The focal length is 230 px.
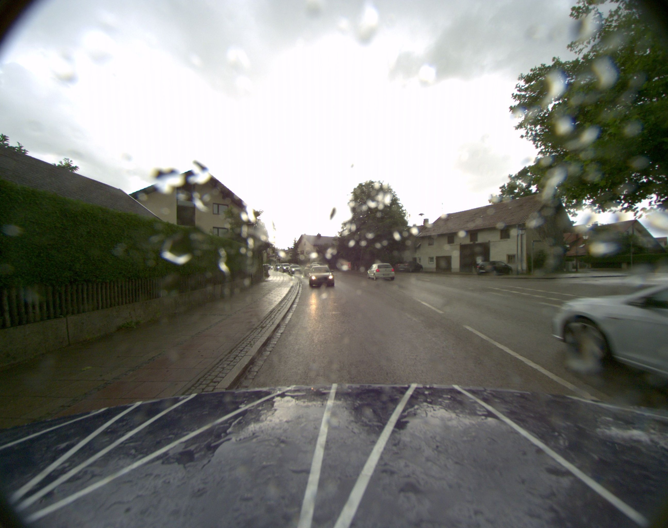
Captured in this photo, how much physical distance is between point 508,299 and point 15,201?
13.5 metres

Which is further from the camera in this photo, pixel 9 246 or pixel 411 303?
pixel 411 303

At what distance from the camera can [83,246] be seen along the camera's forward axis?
14.1 ft

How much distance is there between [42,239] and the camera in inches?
144

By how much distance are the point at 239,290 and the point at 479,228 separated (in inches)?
1053

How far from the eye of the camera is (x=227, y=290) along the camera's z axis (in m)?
11.1

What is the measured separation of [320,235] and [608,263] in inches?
2427

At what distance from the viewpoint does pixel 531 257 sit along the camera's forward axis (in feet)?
79.7

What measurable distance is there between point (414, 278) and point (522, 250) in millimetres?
12625

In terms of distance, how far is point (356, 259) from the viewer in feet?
144

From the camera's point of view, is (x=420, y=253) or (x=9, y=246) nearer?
(x=9, y=246)

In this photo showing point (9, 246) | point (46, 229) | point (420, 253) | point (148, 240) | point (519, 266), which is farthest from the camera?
point (420, 253)

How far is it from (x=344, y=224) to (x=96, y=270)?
124 ft

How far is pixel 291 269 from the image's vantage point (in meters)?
39.3

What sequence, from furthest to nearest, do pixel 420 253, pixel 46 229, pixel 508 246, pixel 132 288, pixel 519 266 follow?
pixel 420 253 → pixel 508 246 → pixel 519 266 → pixel 132 288 → pixel 46 229

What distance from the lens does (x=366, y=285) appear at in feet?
53.9

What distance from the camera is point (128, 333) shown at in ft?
16.9

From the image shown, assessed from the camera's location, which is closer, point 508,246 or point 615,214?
point 615,214

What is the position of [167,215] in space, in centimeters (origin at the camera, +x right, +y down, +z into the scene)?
(-1790, -541, 2497)

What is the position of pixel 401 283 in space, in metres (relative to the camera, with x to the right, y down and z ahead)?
(4.81, 1.24, 16.91)

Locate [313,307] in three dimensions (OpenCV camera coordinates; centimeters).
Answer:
(-85, 159, 922)

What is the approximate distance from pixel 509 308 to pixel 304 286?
12437mm

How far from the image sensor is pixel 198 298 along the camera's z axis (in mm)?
8326
